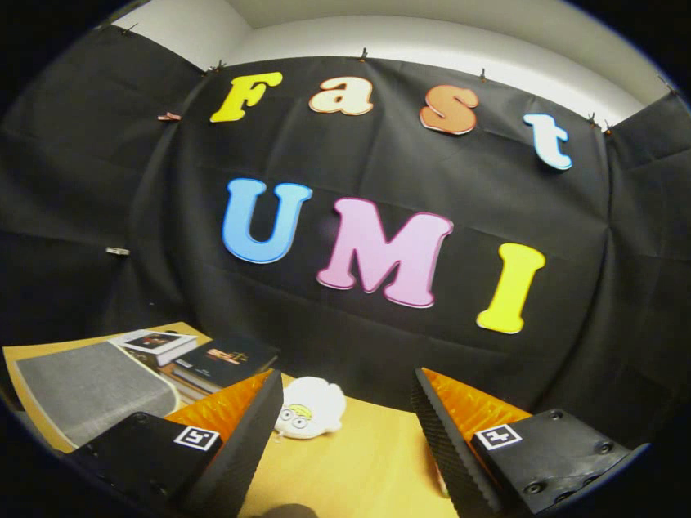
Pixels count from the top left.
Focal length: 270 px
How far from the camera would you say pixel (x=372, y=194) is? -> It's roughly 78.9 centimetres from the lens.
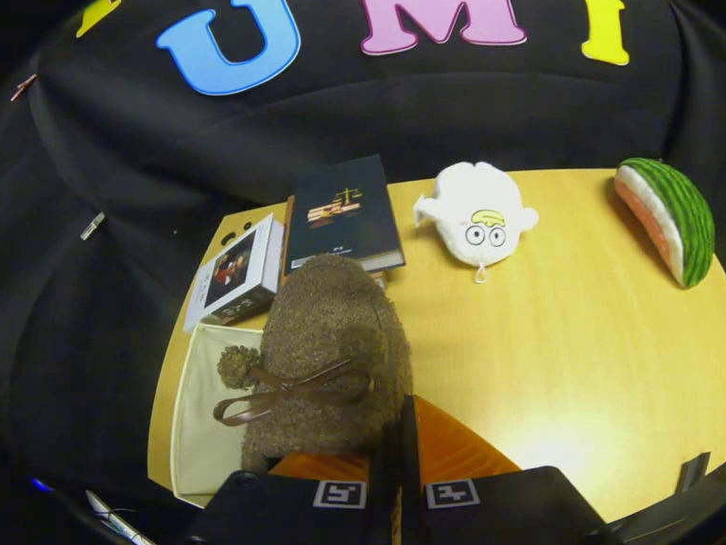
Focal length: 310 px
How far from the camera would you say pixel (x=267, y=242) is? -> It's roughly 49.2 centimetres from the lens.
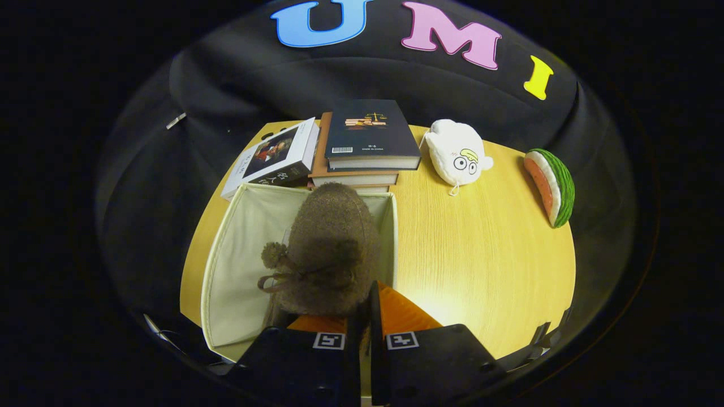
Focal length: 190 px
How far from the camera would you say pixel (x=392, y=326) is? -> It's roughly 7.8 centimetres from the lens.
